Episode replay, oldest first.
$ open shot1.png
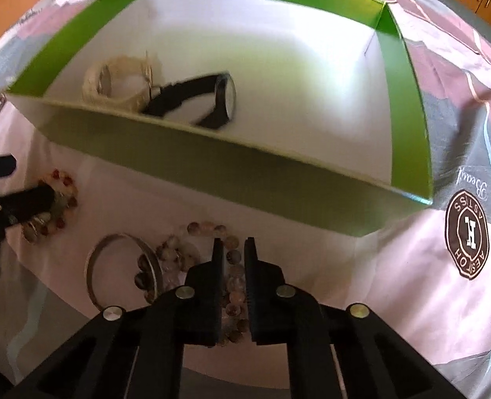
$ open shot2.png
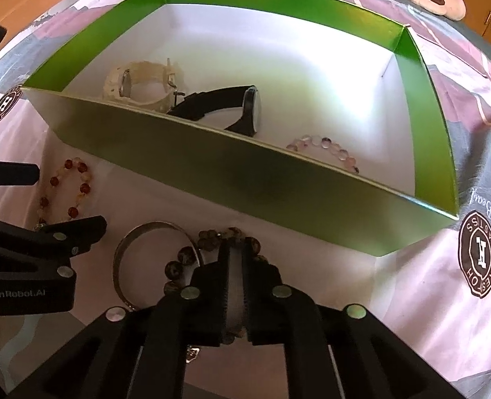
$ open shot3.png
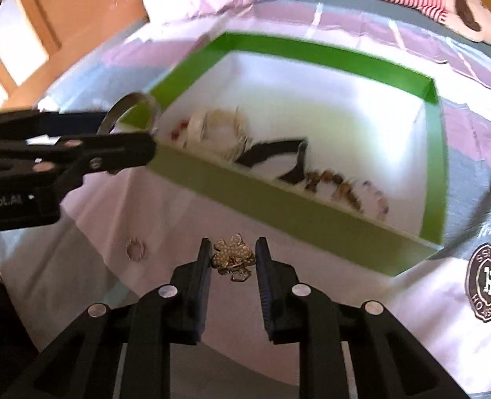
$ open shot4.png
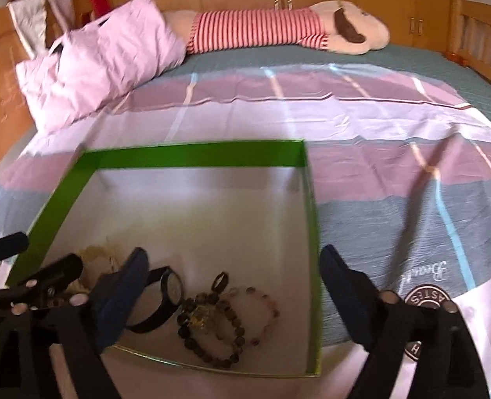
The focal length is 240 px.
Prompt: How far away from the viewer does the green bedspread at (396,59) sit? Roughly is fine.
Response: 27 inches

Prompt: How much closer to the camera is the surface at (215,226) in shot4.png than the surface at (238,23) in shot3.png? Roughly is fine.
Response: 7 inches

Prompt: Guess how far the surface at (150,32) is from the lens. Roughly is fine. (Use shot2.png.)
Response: 8 inches

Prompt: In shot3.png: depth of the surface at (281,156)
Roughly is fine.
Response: 9 inches

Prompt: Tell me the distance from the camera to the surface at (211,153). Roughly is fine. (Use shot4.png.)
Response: 10 inches

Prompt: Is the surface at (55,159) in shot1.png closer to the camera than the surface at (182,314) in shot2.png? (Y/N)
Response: N

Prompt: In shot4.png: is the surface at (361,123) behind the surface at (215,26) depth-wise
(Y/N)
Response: N

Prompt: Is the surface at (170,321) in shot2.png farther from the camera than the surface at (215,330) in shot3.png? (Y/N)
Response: N

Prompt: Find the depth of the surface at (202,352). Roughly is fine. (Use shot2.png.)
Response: 5 inches

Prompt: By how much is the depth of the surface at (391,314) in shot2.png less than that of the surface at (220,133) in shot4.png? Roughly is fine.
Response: 10 inches

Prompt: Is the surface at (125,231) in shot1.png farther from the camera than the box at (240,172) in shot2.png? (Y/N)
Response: Y

